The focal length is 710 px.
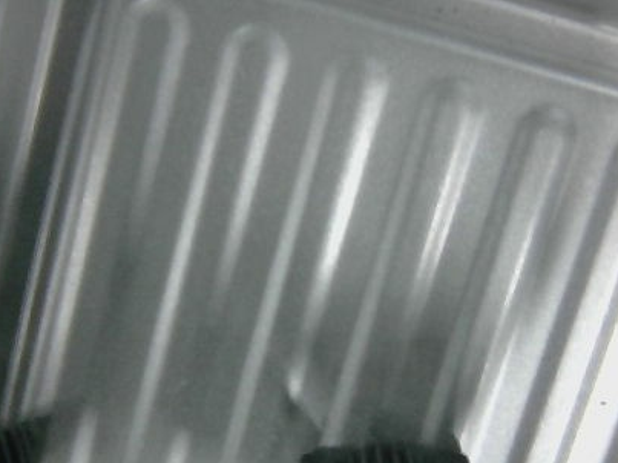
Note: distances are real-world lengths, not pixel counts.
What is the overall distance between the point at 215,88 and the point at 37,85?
0.035 meters

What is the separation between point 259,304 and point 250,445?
3.2cm

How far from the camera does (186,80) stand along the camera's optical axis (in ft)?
0.478

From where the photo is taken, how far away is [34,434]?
156 mm

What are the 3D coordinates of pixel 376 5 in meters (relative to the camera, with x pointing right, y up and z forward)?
(0.013, 0.045, 0.143)

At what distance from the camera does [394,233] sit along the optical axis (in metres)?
0.149

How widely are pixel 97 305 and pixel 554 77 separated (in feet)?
0.347

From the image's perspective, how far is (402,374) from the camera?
15.3 centimetres

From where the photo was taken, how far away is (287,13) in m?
0.143

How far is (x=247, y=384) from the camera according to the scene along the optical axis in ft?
0.505

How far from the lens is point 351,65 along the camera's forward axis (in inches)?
5.69

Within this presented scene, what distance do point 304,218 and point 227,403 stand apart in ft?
0.144

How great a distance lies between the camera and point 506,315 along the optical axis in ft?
0.494

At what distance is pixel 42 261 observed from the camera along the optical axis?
15.1 centimetres

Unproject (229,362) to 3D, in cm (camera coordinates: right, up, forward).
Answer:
(-1.7, -2.8, 15.3)

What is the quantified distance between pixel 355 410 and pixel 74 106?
86mm

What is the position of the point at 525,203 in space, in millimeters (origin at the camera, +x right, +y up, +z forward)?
(45, 6, 147)

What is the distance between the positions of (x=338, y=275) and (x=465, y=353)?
1.27 inches
